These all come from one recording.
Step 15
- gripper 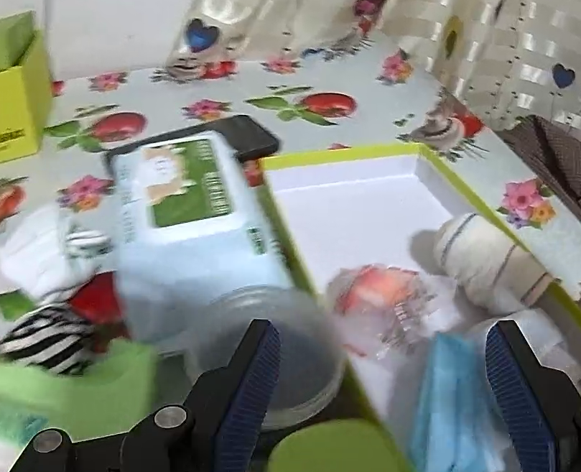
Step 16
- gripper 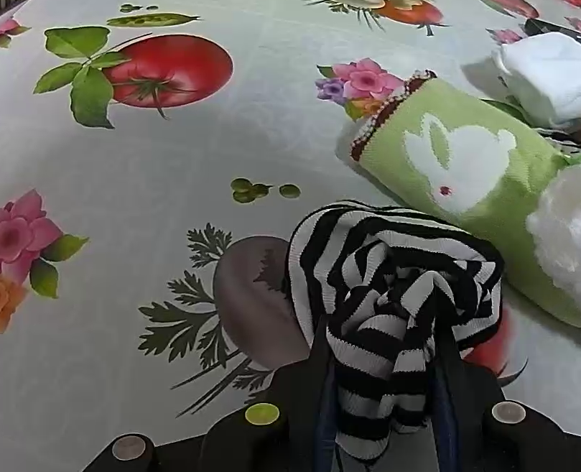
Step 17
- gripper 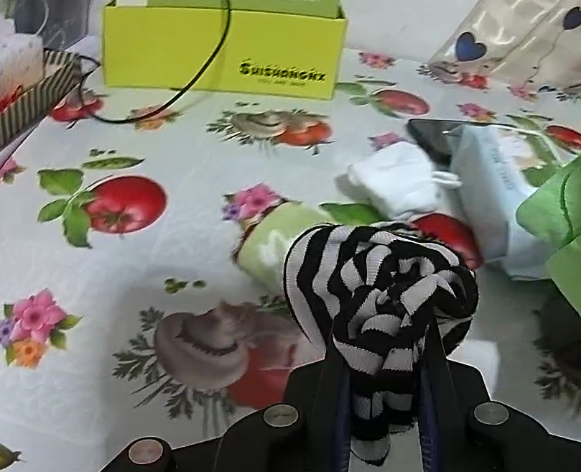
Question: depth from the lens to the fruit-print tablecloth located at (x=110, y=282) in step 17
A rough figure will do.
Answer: 26 cm, roughly.

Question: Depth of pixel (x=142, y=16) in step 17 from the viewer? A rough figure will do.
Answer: Estimated at 41 cm.

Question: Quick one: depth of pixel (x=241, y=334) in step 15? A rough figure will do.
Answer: Depth: 20 cm.

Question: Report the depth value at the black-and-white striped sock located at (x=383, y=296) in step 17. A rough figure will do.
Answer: Roughly 11 cm from the viewpoint.

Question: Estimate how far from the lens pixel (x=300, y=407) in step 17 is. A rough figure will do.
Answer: Maybe 9 cm.

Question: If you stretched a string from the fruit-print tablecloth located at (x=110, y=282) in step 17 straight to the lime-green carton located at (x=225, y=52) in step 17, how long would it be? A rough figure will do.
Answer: 29 cm

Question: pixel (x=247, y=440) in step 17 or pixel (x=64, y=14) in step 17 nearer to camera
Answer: It looks like pixel (x=247, y=440) in step 17 is nearer.

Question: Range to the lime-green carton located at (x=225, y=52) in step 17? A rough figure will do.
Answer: Roughly 45 cm from the viewpoint.

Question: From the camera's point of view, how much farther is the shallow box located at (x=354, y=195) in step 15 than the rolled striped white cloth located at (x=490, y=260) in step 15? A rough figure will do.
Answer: That's about 12 cm.

